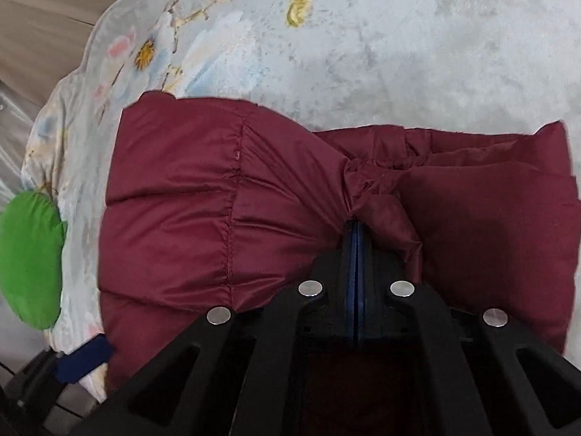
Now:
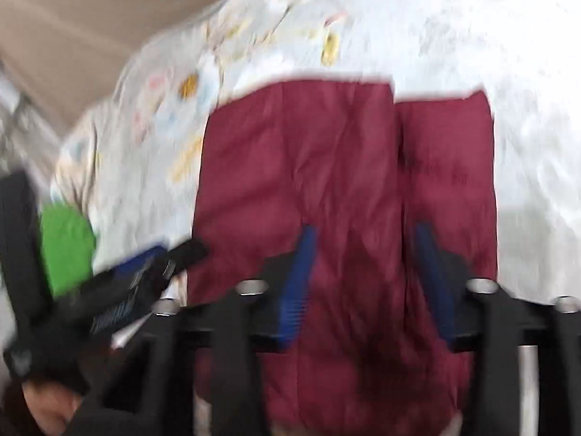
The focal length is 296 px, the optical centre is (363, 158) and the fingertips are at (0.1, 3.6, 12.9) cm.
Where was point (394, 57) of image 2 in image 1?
[395, 16]
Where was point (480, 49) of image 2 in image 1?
[536, 17]
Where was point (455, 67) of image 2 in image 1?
[496, 41]
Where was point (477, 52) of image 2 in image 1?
[532, 21]
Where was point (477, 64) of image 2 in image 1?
[534, 42]
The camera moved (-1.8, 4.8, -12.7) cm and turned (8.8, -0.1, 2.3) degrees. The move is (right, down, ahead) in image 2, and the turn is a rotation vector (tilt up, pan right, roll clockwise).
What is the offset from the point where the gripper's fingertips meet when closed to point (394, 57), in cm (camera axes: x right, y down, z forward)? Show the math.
Same point in image 1: (395, 16)
Lens distortion: too large to triangulate
Depth ~ 33.6 cm
Right of the camera ~ 3.7 cm
Down from the camera ~ -11.9 cm
From the fingertips = (right, down, depth) - fingertips = (3.7, -11.9, 33.6) - (0.1, 3.6, 12.9) = (3.6, -15.5, 20.7) cm
Would closing now pinch that exact spot? no
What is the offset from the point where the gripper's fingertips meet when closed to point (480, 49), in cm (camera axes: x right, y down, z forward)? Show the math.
Same point in image 1: (536, 17)
Lens distortion: too large to triangulate
Depth ~ 29.0 cm
Right of the camera ~ 12.7 cm
Down from the camera ~ -11.8 cm
From the fingertips = (right, down, depth) - fingertips = (12.7, -11.8, 29.0) - (0.1, 3.6, 12.9) = (12.6, -15.4, 16.1) cm
Would closing now pinch that exact spot? no
